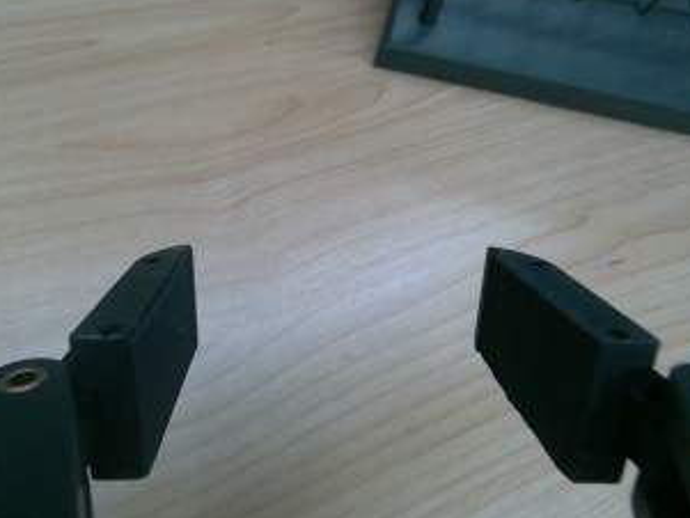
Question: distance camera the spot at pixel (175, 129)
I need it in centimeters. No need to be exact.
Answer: 20 cm

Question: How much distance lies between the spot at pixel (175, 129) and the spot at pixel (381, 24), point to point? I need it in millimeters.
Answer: 126 mm

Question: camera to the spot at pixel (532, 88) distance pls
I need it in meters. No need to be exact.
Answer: 0.24 m

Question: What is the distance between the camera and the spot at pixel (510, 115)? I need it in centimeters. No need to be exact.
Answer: 24 cm

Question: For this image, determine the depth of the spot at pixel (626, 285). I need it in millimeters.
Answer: 204 mm

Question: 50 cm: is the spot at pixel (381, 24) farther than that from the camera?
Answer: Nope

